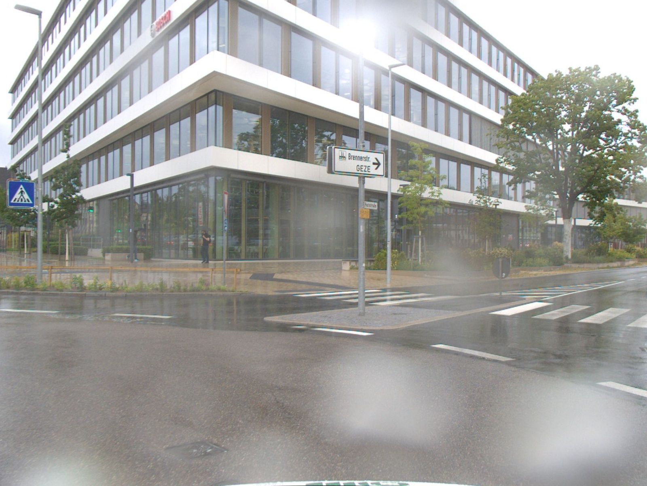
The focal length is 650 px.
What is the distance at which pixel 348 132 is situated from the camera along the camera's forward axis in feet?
165

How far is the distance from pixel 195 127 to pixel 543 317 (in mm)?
29458

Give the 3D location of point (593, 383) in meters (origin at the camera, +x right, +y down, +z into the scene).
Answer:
(3.04, 1.51, 7.37)

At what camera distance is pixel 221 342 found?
10.0 m

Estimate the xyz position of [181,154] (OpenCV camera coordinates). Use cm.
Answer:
(-918, -544, 4223)

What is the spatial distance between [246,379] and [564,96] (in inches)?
1746

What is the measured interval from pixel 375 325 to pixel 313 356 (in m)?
3.55

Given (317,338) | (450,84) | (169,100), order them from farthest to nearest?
(169,100) → (450,84) → (317,338)

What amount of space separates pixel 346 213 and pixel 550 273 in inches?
691

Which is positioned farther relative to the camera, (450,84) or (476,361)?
(450,84)

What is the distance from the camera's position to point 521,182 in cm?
5111

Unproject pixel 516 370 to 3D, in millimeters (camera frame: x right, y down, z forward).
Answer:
(2400, 1513, 8149)

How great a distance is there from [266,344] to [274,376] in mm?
2441

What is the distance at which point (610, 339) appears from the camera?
11424 millimetres

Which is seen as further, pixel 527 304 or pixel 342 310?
pixel 527 304

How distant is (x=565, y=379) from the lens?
764 cm

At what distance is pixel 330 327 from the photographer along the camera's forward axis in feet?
40.1

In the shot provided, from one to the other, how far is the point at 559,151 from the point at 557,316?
34.2 meters

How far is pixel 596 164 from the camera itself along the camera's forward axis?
50.6m

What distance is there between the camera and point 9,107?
19378mm

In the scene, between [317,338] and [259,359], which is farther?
[317,338]

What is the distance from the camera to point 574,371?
8.24 m

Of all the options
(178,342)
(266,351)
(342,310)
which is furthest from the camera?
(342,310)
